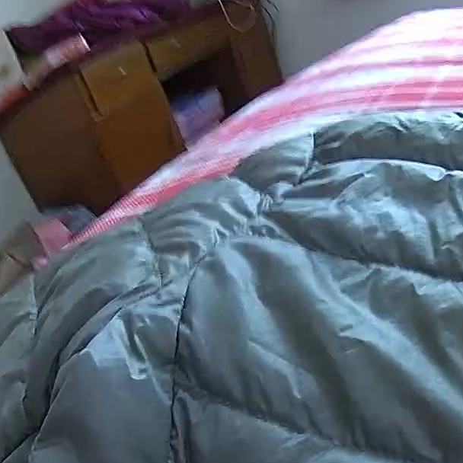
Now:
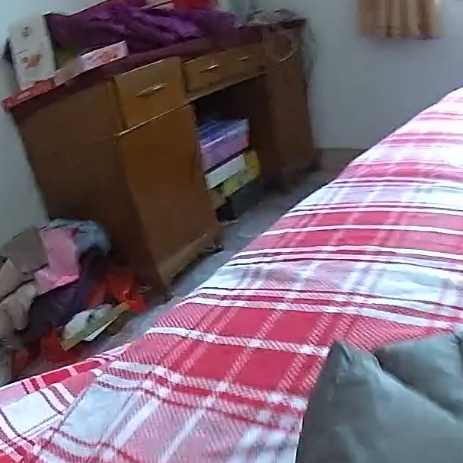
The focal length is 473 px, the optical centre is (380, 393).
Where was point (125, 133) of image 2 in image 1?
[99, 120]
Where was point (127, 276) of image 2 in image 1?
hidden
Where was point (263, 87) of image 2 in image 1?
[230, 57]
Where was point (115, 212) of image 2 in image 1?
[101, 192]
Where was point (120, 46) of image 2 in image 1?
[81, 41]
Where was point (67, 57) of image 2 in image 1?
[33, 62]
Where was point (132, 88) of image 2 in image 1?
[100, 77]
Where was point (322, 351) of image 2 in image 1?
hidden
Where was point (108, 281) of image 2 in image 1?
hidden
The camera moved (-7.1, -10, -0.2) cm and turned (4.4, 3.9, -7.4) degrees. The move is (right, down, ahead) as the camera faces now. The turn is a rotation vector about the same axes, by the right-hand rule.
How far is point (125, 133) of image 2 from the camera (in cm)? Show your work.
In image 1: (99, 120)
Lens distortion: too large to triangulate
Depth ≈ 100.3 cm
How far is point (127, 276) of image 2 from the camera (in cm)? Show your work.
In image 1: hidden, so can't triangulate
Depth ≈ 132.3 cm
